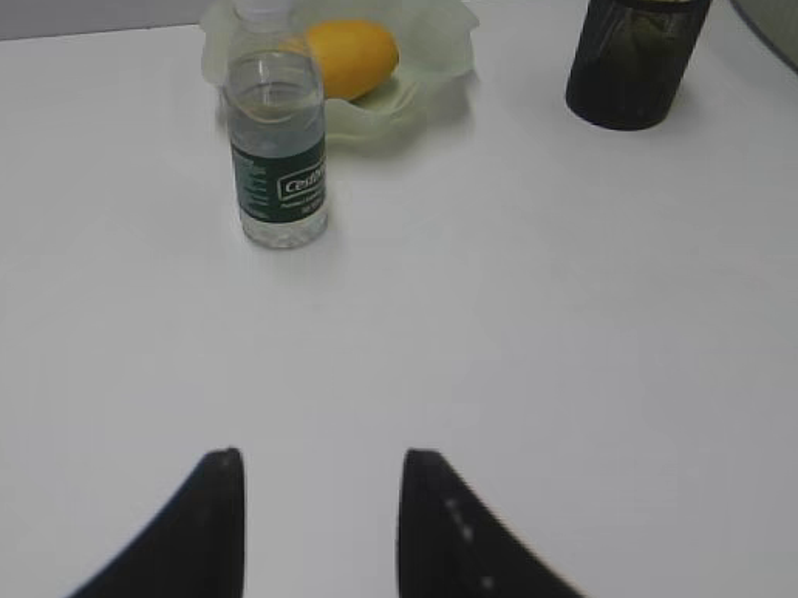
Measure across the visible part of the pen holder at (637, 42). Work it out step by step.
True span ~ 7.4 cm
Edges: (583, 30), (689, 57)
Span in the image = sqrt((689 - 583)**2 + (57 - 30)**2) = 109 px
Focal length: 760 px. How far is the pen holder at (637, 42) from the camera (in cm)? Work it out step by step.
Distance from the camera = focal length * true span / span in the image = 760 * 7.4 / 109 = 51.6 cm
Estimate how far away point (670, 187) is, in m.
0.521
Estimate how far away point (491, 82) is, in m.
0.613
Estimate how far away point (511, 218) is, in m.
0.505
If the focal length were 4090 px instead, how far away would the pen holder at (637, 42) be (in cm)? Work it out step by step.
Distance from the camera = focal length * true span / span in the image = 4090 * 7.4 / 109 = 277.7 cm
